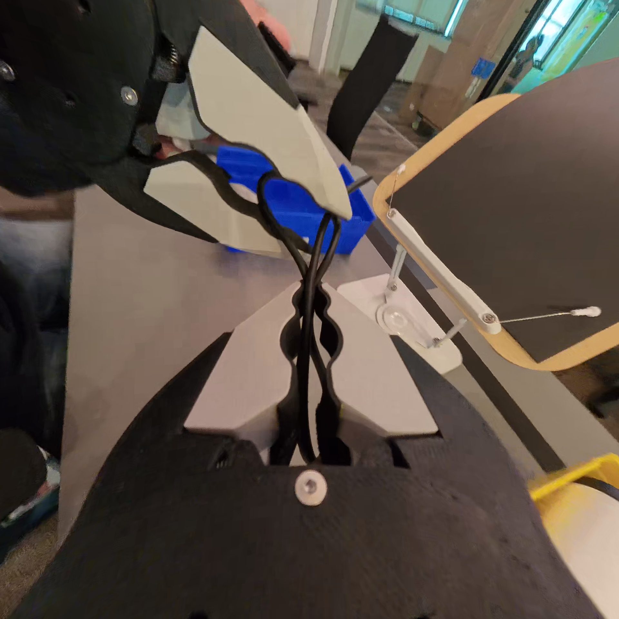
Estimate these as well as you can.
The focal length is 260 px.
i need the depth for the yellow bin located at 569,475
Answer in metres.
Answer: 0.278
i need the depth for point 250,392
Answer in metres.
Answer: 0.073
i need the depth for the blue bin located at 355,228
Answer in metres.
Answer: 0.512
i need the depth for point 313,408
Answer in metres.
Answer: 0.363
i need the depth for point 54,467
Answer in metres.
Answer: 0.302
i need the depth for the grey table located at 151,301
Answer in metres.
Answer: 0.403
